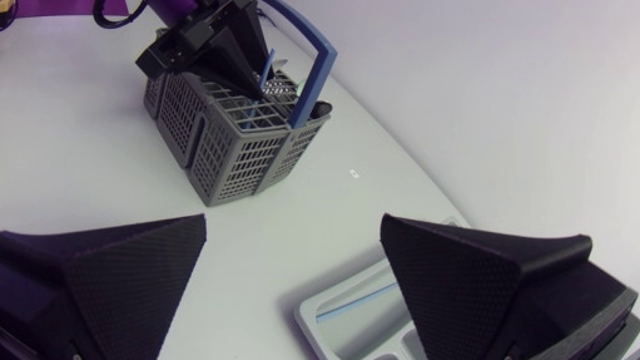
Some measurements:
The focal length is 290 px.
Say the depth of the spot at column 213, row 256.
27.4 cm
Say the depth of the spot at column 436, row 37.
60.3 cm
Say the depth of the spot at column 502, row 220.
59.1 cm
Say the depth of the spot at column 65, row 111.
26.1 cm
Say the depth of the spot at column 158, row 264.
6.4 cm
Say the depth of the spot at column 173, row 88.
28.8 cm
